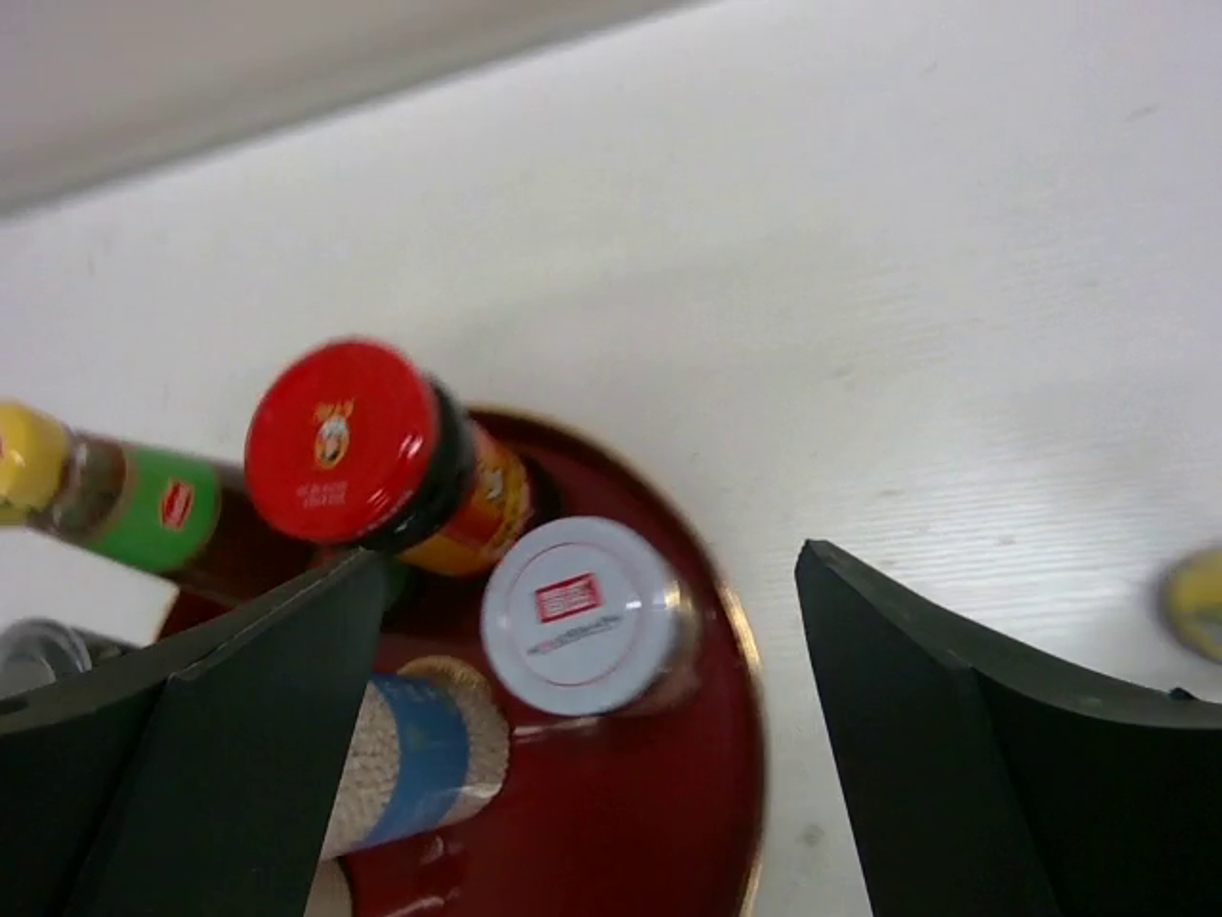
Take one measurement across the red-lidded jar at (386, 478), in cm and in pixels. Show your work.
Actual span ≈ 5.8 cm
Edges: (332, 543), (453, 400)
Apparent span = √((453 − 332)² + (543 − 400)²) = 187 px
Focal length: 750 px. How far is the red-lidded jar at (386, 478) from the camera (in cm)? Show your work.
Depth = focal length × actual span ÷ apparent span = 750 × 5.8 ÷ 187 = 23.3 cm
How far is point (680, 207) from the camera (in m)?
0.386
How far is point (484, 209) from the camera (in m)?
0.422
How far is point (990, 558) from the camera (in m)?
0.296
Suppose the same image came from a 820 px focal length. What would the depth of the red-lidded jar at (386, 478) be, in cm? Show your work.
Depth = focal length × actual span ÷ apparent span = 820 × 5.8 ÷ 187 = 25.4 cm
